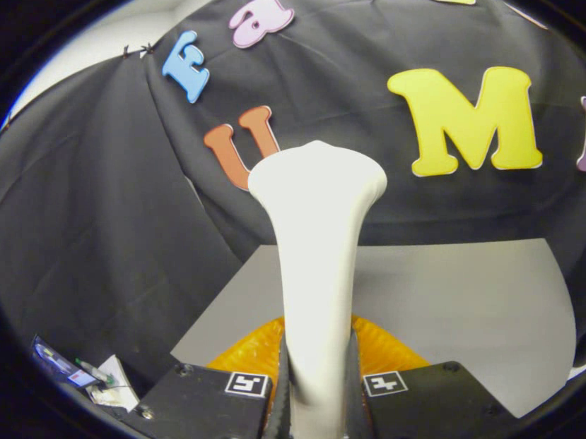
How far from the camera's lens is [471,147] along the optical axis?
1.235 feet

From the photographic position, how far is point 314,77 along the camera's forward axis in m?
0.46

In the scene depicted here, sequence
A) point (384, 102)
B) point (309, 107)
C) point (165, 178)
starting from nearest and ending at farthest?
point (384, 102), point (309, 107), point (165, 178)

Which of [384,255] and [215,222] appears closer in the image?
[384,255]

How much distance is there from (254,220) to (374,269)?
60.3 centimetres

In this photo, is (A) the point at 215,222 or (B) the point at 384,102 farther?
(A) the point at 215,222

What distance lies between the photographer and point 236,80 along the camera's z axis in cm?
54.1

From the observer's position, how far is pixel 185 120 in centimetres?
70.1

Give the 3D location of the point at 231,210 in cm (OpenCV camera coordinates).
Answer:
(-23.8, -3.9, 85.6)

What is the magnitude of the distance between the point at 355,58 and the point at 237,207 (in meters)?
0.69

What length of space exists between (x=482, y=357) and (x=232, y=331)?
31.4cm

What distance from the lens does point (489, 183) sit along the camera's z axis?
1.336 feet

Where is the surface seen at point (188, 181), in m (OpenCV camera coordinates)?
(-0.427, -0.178, 0.841)

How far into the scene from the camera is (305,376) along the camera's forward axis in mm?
83

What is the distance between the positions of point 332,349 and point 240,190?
2.528 feet

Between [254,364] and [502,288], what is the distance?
0.966 ft

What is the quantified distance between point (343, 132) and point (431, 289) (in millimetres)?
463

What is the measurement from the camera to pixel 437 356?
153 mm

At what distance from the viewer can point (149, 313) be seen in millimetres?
701

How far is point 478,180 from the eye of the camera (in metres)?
0.42

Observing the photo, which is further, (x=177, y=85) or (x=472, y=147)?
(x=177, y=85)

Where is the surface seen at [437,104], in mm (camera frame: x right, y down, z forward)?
(307, -301, 362)

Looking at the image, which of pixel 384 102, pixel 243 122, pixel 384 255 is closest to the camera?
pixel 384 255
